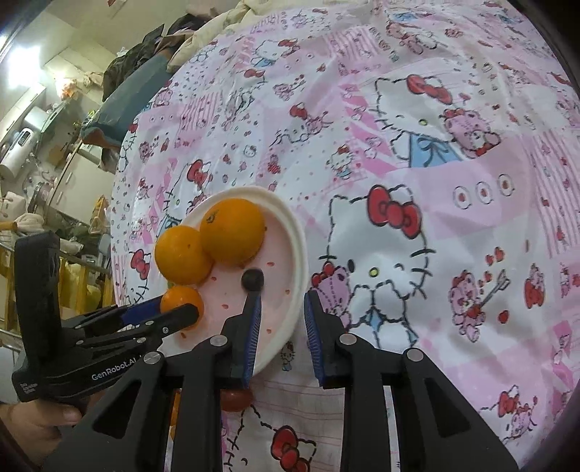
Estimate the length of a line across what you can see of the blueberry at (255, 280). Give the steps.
Actual size: about 2.2 cm
Opposite edges: (241, 282), (264, 279)
Apparent size = sqrt((264 - 241)^2 + (282 - 279)^2) = 23 px
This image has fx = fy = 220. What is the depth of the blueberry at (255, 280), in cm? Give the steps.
Depth = focal length * actual size / apparent size = 220 * 2.2 / 23 = 21.0 cm
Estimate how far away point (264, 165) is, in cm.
23.7
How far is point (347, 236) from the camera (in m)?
0.16
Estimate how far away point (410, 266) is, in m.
0.13
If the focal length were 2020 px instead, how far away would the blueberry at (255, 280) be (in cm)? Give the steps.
Depth = focal length * actual size / apparent size = 2020 * 2.2 / 23 = 193.2 cm
